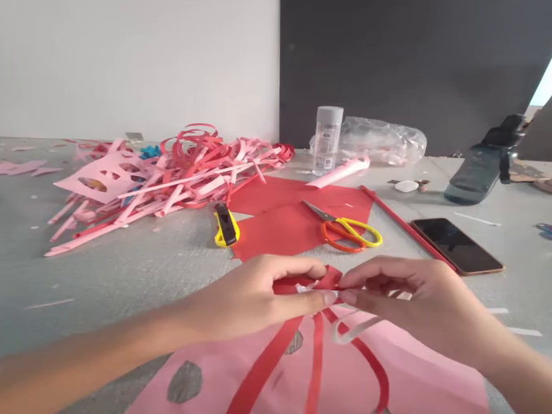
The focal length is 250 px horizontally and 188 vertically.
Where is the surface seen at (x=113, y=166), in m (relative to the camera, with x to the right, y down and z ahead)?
(-0.347, -0.111, 0.624)

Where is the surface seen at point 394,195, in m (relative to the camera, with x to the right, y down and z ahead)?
(0.281, -0.038, 0.578)

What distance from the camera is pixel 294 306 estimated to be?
181 millimetres

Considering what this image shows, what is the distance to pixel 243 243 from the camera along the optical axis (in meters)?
0.42

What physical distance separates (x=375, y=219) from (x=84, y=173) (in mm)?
601

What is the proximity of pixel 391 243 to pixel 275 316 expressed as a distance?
30.4cm

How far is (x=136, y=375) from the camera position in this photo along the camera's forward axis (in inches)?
9.51

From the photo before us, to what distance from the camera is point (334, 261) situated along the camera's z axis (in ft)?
1.23

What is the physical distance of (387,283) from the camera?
0.24 metres

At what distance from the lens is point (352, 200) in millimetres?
542

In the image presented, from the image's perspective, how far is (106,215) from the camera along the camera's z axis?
51.5 cm

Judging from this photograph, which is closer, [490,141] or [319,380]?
[319,380]

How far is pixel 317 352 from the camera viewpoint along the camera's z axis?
0.612 ft

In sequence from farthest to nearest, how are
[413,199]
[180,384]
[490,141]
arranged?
[413,199] > [490,141] > [180,384]

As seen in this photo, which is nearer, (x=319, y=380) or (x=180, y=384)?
(x=319, y=380)

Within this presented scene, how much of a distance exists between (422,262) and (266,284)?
127mm

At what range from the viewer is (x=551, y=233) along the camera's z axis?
0.42m

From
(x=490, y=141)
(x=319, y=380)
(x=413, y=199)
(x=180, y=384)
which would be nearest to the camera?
(x=319, y=380)

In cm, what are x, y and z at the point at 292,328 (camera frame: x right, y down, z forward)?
(1.2, 12.5, 18.3)

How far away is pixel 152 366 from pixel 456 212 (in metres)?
0.60

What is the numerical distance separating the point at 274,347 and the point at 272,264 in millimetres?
82

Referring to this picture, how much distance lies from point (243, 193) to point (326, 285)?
1.316ft

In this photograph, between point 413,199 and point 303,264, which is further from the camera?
point 413,199
